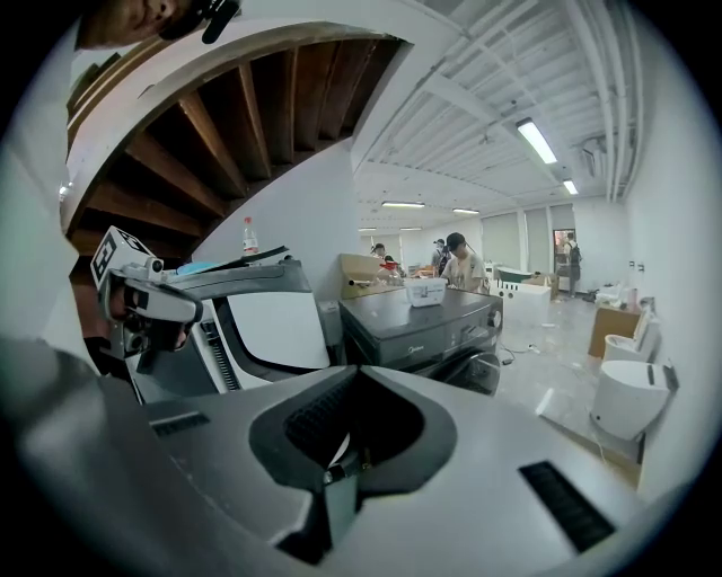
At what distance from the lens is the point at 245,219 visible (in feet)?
2.115

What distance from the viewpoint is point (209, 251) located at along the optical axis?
126.7 cm

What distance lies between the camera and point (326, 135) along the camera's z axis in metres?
1.402

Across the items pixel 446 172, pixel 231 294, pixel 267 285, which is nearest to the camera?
pixel 231 294

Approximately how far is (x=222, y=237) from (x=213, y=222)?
0.545 feet

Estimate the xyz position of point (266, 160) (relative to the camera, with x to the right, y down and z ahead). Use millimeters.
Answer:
(-791, -1024, 1098)

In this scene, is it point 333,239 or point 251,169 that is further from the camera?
point 333,239

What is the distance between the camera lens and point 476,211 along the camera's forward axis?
449.9 cm

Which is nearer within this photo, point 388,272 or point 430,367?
point 430,367

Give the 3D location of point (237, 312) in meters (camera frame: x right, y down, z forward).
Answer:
(-0.313, 0.069, 0.363)

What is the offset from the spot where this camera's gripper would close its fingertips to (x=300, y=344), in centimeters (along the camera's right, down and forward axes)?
(-18.3, 12.8, 37.8)

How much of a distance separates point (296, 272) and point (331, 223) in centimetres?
131.6

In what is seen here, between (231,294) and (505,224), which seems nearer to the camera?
(231,294)

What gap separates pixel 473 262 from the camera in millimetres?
1461

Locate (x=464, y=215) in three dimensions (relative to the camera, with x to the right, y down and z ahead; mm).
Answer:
(3326, -2282, 4888)

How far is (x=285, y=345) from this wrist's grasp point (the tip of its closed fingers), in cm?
42.1

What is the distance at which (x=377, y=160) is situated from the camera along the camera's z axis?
2373 mm

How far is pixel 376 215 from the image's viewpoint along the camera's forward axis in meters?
4.704

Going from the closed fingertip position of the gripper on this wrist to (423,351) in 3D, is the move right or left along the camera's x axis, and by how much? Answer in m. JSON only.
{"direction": "right", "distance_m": 0.180}

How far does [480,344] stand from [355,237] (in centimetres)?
160.8

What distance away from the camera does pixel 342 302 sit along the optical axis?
827mm

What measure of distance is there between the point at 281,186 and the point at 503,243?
577.2 centimetres

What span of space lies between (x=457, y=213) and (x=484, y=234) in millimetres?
1160

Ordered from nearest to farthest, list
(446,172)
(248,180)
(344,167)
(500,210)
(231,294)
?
(231,294)
(248,180)
(344,167)
(446,172)
(500,210)

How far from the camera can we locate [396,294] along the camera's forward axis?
2.904 ft

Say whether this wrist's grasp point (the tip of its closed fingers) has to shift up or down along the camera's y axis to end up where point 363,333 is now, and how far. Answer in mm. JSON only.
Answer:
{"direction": "down", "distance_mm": 99}

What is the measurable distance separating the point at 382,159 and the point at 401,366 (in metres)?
2.948
